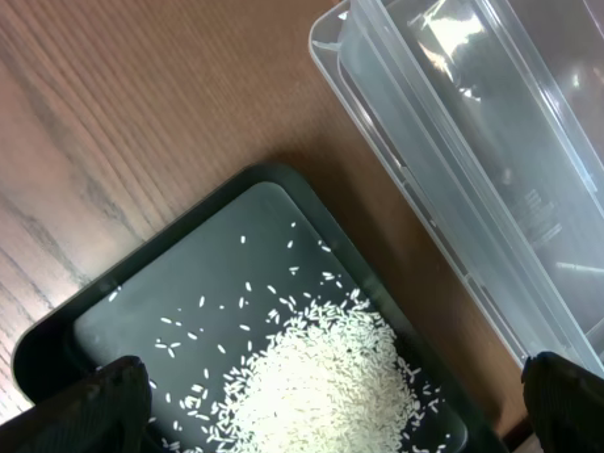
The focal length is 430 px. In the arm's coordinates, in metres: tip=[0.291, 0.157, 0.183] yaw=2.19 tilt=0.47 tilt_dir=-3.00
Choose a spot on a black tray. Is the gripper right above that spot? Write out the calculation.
Black tray: pixel (265, 206)
Going straight down, the gripper lands at: (265, 266)
Offset right in the image ≈ 0.000 m
Offset up in the image ≈ 0.040 m
Image right, in the arm's axes = (cos(yaw), sin(yaw)) = (cos(2.19), sin(2.19)) = (-0.580, 0.814)
Image up, in the arm's axes = (-sin(yaw), cos(yaw)) = (-0.814, -0.580)
Move = offset right · image right + offset up · image up = 0.000 · (-0.580, 0.814) + 0.040 · (-0.814, -0.580) = (-0.033, -0.023) m
Target = tip + move = (0.291, 0.157) + (-0.033, -0.023) = (0.258, 0.134) m
Distance to move = √((-0.033)² + (-0.023)²) = 0.040 m
Lined up (within 0.02 m)? 0.040 ≥ 0.02, so no
